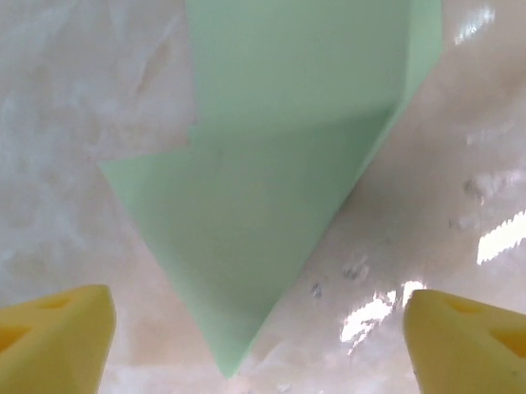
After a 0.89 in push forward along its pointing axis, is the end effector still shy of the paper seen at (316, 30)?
yes

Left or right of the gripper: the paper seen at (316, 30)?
The answer is right.

